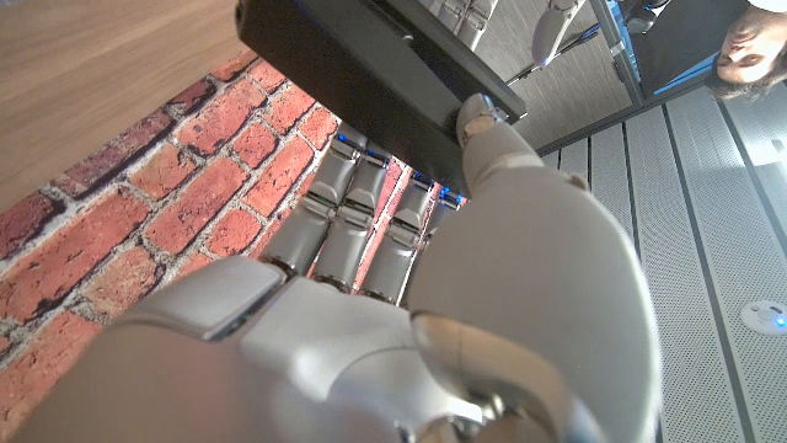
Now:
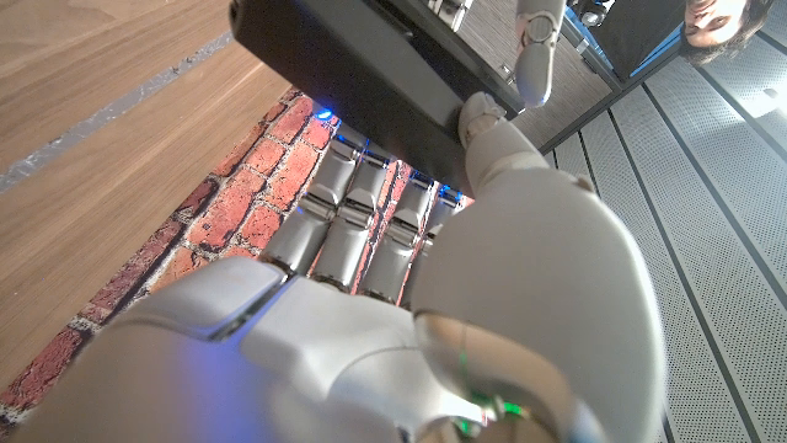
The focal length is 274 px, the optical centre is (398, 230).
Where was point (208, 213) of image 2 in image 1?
[201, 115]
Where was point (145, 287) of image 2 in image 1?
[126, 173]
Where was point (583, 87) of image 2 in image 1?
[606, 93]
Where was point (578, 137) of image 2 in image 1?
[586, 142]
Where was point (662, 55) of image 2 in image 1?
[689, 81]
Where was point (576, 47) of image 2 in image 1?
[610, 47]
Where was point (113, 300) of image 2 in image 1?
[90, 178]
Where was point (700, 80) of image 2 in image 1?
[717, 115]
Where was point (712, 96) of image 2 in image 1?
[723, 134]
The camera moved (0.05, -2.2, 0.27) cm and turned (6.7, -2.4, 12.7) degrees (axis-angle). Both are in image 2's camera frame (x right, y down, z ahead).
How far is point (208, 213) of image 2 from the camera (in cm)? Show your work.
Match in image 1: (201, 115)
Lens distortion: small, but non-square pixels can throw off triangulation
Estimated depth ≈ 51.9 cm
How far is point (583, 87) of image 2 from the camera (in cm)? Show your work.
Match in image 1: (606, 93)
Lens distortion: small, but non-square pixels can throw off triangulation
Estimated depth ≈ 173.1 cm
